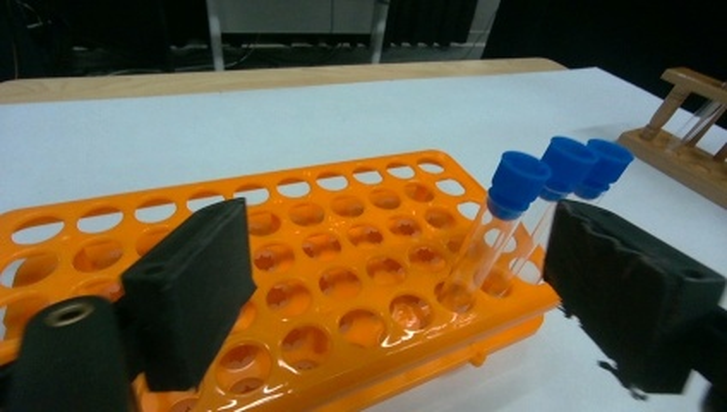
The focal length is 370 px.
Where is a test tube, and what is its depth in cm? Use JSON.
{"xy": [522, 175], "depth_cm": 11.5}
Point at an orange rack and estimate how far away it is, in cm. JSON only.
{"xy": [347, 333], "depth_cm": 14.9}
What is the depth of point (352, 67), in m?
0.519
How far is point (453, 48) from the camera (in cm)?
251.7
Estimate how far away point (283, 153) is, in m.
0.309
